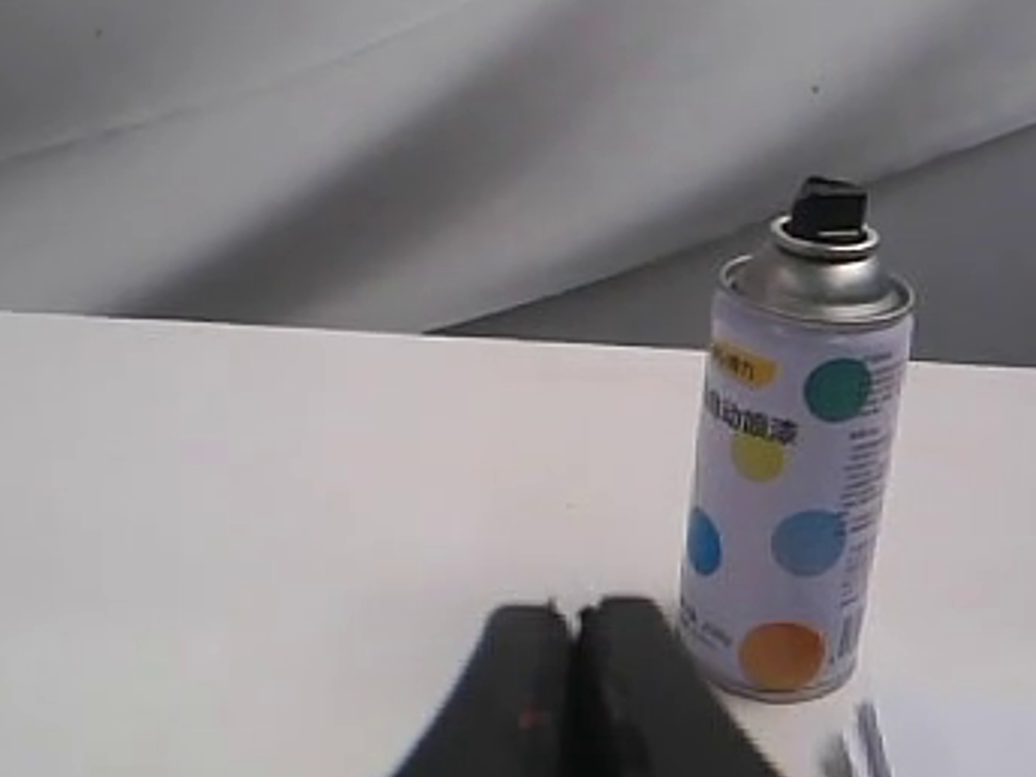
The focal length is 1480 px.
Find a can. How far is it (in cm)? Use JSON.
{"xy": [811, 347], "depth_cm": 42.0}
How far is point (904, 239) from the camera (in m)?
1.006
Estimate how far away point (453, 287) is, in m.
0.993
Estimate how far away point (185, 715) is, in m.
0.451
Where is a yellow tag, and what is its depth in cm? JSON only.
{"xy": [757, 371], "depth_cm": 42.8}
